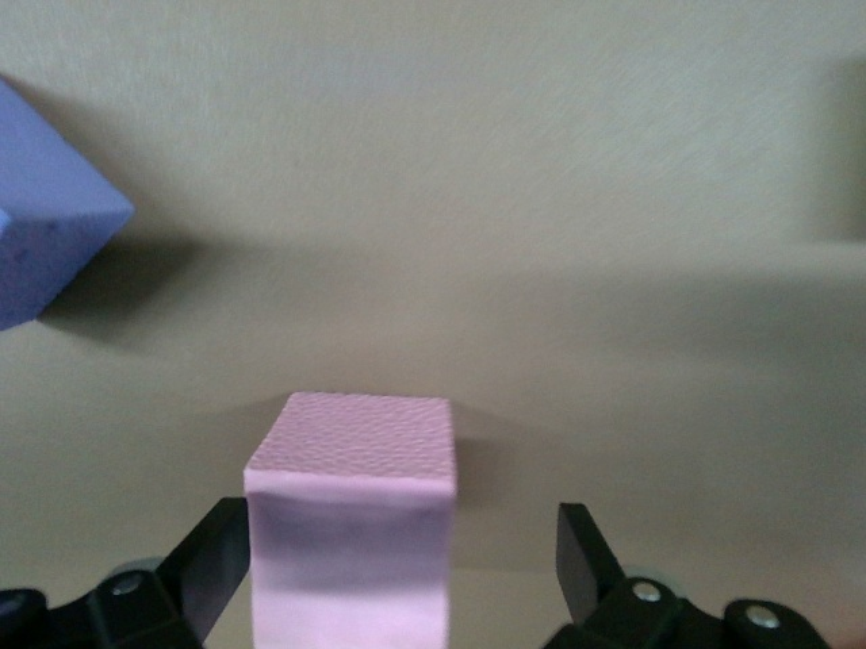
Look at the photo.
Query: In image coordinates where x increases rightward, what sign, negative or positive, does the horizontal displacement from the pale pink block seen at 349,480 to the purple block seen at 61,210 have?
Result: Negative.
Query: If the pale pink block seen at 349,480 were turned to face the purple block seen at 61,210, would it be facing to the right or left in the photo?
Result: Left.
